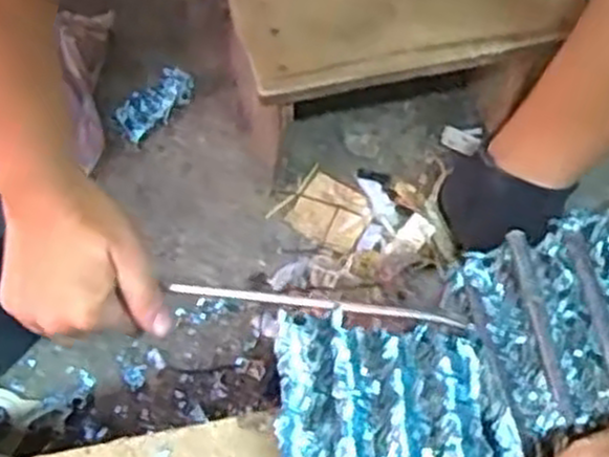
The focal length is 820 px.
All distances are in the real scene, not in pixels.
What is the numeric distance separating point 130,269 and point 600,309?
0.233 m

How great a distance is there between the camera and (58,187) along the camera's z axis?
0.435m

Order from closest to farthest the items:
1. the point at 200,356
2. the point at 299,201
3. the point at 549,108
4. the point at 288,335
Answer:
the point at 288,335 → the point at 549,108 → the point at 200,356 → the point at 299,201

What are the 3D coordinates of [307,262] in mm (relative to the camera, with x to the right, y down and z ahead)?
(1, 30, 744)

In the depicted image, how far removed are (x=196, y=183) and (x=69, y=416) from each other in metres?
0.255

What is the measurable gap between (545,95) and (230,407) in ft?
1.113

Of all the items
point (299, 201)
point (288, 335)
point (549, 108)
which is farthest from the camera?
point (299, 201)

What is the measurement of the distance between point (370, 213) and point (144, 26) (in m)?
0.320

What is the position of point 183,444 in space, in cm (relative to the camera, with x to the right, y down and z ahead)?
(-5.1, 9.1, 34.3)

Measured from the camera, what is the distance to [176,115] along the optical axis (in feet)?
2.665

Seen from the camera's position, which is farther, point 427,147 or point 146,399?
point 427,147

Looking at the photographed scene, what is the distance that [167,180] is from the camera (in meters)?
0.784

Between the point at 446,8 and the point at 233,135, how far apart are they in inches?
9.18

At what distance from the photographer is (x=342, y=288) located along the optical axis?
0.692 metres

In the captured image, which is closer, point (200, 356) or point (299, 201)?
point (200, 356)

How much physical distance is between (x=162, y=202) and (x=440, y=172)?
10.36 inches

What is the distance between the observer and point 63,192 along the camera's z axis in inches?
17.23

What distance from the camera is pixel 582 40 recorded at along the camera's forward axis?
0.581m

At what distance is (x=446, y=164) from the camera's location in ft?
2.647

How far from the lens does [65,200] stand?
440 mm

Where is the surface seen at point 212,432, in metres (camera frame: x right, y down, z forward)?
(-0.040, 0.086, 0.346)

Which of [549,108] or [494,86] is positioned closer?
[549,108]

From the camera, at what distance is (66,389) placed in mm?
661
